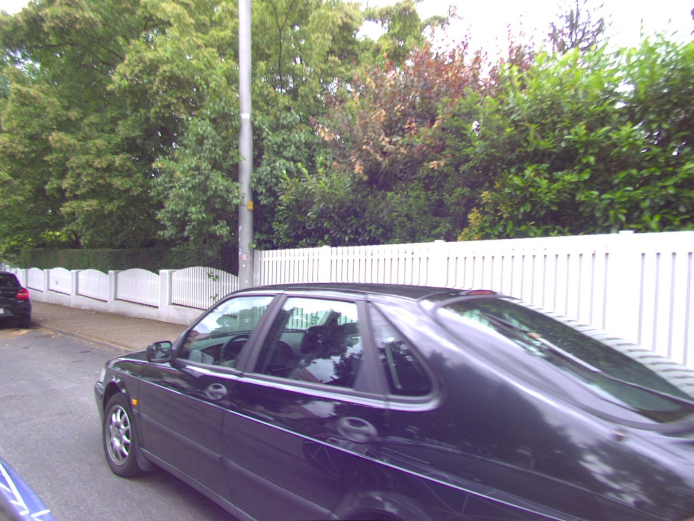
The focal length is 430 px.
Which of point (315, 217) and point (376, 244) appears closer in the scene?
point (376, 244)

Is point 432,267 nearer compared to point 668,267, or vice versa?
point 668,267

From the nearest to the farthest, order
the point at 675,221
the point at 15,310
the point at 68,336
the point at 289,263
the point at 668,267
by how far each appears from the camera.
the point at 668,267 → the point at 675,221 → the point at 289,263 → the point at 68,336 → the point at 15,310

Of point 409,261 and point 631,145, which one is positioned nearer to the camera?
point 631,145

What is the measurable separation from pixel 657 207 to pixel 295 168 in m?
5.56

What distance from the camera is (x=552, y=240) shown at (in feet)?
15.8

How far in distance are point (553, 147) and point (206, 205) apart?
5829 mm

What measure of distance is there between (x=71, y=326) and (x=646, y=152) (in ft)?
39.3

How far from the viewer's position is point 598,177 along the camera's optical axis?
190 inches

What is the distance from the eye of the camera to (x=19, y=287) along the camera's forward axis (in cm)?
1116

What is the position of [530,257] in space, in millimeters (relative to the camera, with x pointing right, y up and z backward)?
(2118, 40, -4974)

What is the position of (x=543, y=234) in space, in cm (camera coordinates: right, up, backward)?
(234, 30, -514)

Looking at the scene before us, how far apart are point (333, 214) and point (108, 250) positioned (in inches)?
443

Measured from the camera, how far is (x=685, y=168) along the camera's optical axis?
426 cm

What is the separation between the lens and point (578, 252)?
4632mm

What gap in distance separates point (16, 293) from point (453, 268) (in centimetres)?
1130

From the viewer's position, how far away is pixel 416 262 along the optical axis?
6031mm

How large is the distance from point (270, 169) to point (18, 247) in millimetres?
22268

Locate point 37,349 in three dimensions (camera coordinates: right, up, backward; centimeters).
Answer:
(-580, -162, -814)

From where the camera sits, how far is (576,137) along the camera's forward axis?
4.85 m

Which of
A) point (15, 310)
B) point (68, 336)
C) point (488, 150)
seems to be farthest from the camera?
point (15, 310)

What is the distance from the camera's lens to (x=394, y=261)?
6.29m

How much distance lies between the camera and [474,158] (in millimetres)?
5576
